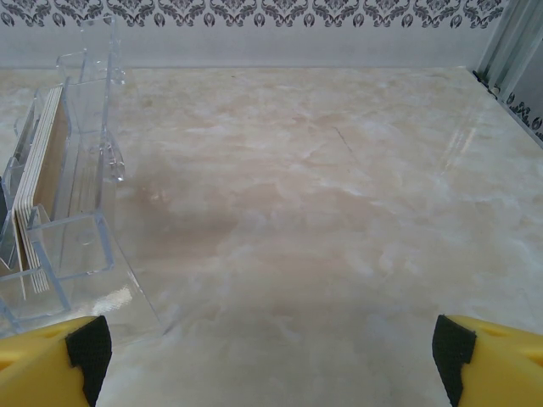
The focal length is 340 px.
the thin cards at (42, 178) approach depth from the jaw tips = 5.2 centimetres
required lateral move for the thin cards at (42, 178) = left
